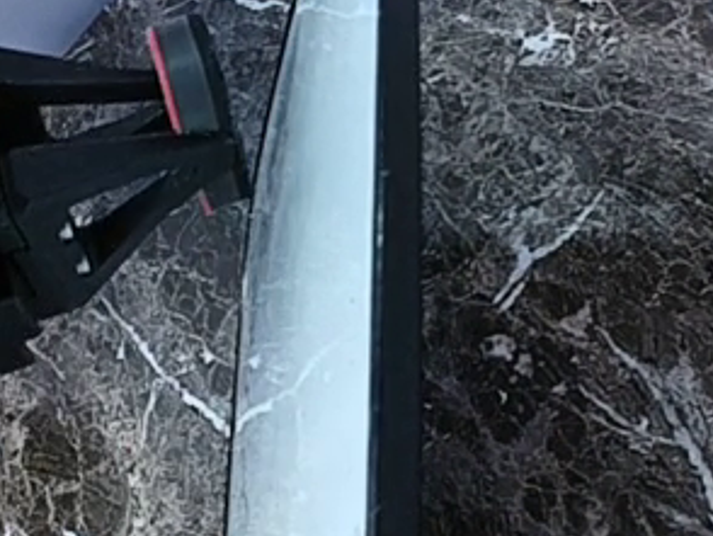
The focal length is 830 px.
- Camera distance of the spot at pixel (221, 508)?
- Approx. 40.3 centimetres.
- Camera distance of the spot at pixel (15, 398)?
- Approx. 52.2 centimetres.
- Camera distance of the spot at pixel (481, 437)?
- Approx. 34.5 centimetres.
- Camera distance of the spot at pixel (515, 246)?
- Approx. 37.2 centimetres.
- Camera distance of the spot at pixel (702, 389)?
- Approx. 30.2 centimetres.
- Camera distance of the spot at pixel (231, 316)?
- Approx. 44.8 centimetres.
